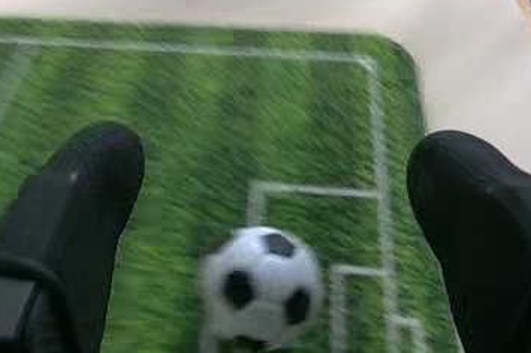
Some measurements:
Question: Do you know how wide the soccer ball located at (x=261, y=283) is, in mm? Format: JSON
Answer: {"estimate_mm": 23}

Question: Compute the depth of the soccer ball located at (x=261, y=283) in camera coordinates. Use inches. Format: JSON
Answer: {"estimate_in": 4.3}

